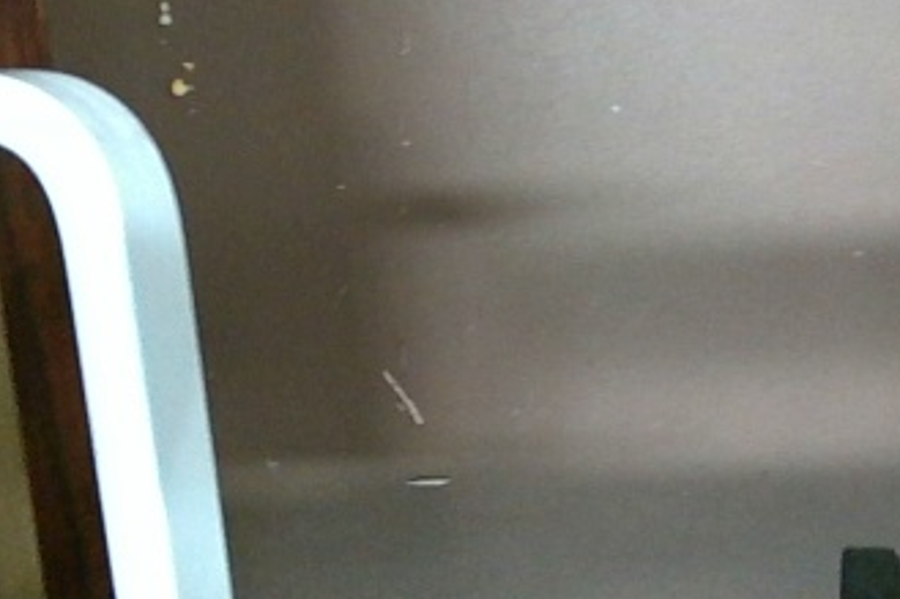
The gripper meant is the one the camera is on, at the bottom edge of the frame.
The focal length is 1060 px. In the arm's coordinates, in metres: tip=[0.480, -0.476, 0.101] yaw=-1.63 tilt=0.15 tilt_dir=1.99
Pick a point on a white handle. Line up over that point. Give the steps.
White handle: at (99, 168)
Going straight down, the gripper lands at: (612, 350)
Gap right in the image ≈ -0.034 m
Gap up in the image ≈ 0.071 m
Image right, in the arm's axes = (cos(yaw), sin(yaw)) = (cos(-1.63), sin(-1.63)) = (-0.059, -0.998)
Image up, in the arm's axes = (-sin(yaw), cos(yaw)) = (0.998, -0.059)
Move = gap right × image right + gap up × image up = -0.034 × (-0.059, -0.998) + 0.071 × (0.998, -0.059) = (0.073, 0.030) m
Target = tip + move = (0.480, -0.476) + (0.073, 0.030) = (0.553, -0.446) m
Length of the move = √(0.073² + 0.030²) = 0.079 m
Lined up to begin with (within 0.02 m)? 0.079 ≥ 0.02, so no
